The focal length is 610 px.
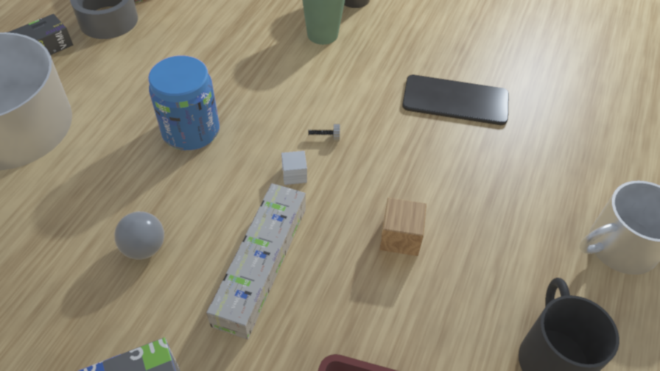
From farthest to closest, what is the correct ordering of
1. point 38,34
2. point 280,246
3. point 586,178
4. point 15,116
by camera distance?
1. point 38,34
2. point 586,178
3. point 15,116
4. point 280,246

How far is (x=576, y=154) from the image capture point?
0.857 m

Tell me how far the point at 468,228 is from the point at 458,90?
24.4cm

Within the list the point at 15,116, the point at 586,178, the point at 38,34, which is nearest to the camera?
the point at 15,116

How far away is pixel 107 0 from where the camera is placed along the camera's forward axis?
40.31 inches

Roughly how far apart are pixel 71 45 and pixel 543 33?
766mm

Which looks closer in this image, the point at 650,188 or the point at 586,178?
the point at 650,188

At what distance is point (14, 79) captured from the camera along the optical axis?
901mm

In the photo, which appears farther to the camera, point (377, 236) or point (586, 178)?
point (586, 178)

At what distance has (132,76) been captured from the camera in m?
0.931

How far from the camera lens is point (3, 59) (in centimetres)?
87.3

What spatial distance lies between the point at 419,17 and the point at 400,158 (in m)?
0.317

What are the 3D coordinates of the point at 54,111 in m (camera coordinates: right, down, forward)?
(-0.367, -0.099, 0.816)

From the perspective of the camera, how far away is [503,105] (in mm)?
901

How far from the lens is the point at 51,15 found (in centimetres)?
96.0

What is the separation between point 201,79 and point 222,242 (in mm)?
207

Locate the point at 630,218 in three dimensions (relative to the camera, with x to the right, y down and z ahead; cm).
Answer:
(38.6, 4.2, 78.6)

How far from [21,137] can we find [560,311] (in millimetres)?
685

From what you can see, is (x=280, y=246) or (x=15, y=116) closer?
(x=280, y=246)

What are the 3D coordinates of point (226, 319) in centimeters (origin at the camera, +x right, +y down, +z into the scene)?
(-11.1, 14.4, 65.5)

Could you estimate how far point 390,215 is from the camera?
2.391 feet

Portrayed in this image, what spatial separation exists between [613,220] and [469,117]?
0.845ft

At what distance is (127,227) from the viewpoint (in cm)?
70.1
